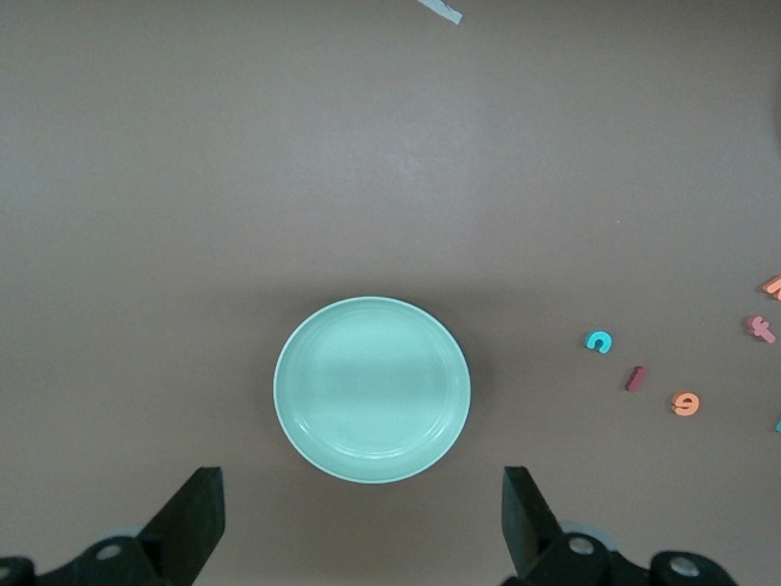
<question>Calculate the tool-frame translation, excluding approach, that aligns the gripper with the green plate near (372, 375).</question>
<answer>Left by 1.3 cm; down by 4.7 cm</answer>
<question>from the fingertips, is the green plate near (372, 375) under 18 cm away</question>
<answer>Nope</answer>
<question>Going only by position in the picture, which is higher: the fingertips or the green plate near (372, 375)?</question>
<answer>The green plate near (372, 375)</answer>
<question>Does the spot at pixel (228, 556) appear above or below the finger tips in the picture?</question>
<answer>Below</answer>
